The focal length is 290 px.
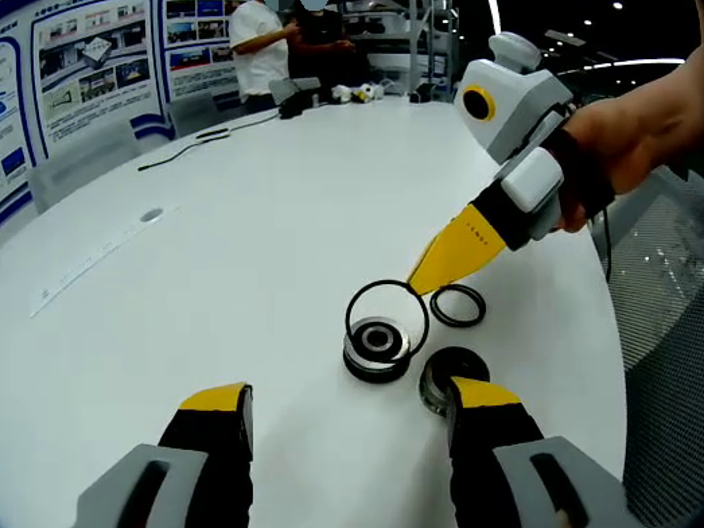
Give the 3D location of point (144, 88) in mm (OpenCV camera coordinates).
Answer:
(-1476, -1241, 1337)

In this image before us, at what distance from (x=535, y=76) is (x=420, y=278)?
15.1 cm

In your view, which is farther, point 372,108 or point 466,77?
point 372,108

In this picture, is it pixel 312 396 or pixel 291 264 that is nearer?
pixel 312 396

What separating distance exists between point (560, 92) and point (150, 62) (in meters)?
2.350

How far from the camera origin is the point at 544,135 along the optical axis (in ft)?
0.392

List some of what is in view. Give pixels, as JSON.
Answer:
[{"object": "thin rubber ring", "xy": [347, 317]}]

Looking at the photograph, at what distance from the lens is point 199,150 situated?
0.649 meters

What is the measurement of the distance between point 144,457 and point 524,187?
0.575 ft

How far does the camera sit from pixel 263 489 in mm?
114

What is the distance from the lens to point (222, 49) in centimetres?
173.3

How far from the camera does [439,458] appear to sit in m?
0.128

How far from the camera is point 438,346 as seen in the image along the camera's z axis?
0.627 ft

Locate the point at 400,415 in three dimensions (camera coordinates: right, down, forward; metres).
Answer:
(0.029, 0.091, 0.153)

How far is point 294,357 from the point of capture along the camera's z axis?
18.7cm

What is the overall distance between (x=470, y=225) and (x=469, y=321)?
4.19 inches

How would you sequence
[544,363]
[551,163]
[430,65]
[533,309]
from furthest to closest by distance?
[430,65] → [533,309] → [544,363] → [551,163]

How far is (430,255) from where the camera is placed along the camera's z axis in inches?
5.15
